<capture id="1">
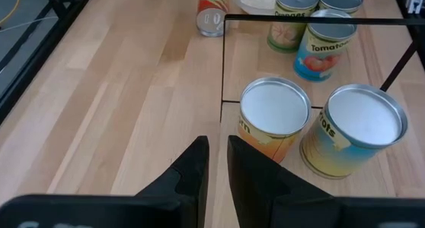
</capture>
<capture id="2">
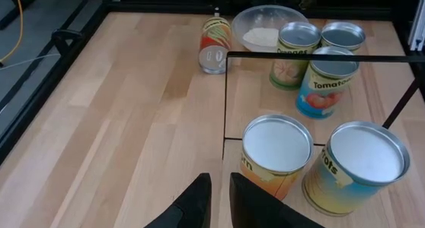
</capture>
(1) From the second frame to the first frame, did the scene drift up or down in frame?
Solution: Up
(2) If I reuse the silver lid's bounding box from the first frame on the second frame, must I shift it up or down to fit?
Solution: Down
